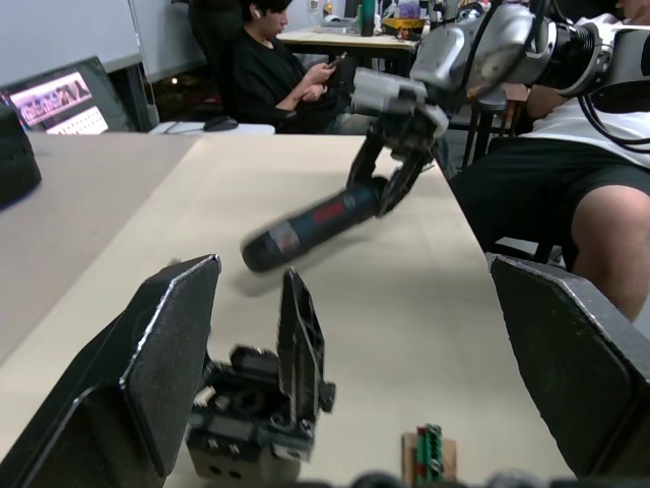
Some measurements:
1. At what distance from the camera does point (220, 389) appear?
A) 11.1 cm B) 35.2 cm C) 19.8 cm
C
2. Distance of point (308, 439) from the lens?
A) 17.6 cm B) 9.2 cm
A
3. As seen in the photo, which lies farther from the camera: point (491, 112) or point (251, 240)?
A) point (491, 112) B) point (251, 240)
A
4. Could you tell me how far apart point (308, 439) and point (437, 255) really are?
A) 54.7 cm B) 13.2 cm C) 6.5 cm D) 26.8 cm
D
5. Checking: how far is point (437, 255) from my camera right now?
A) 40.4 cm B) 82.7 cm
A
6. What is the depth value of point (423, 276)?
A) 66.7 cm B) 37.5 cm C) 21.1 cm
B
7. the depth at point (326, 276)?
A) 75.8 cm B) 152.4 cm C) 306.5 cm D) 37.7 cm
D
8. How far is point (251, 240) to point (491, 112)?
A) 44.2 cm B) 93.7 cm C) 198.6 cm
B
